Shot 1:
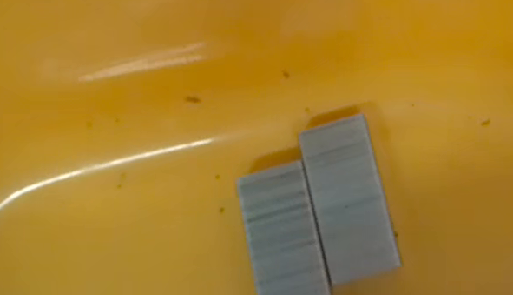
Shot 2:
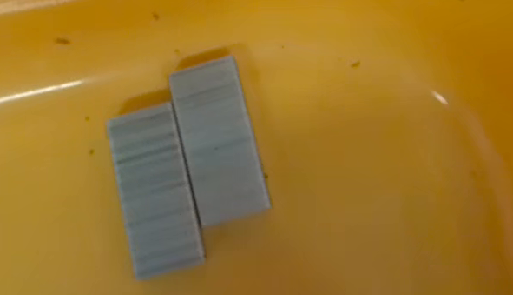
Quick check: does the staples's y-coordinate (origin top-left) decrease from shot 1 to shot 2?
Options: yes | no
yes
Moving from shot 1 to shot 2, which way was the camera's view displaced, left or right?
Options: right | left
right
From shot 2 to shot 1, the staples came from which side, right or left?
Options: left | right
left
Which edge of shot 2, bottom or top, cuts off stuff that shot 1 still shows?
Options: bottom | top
top
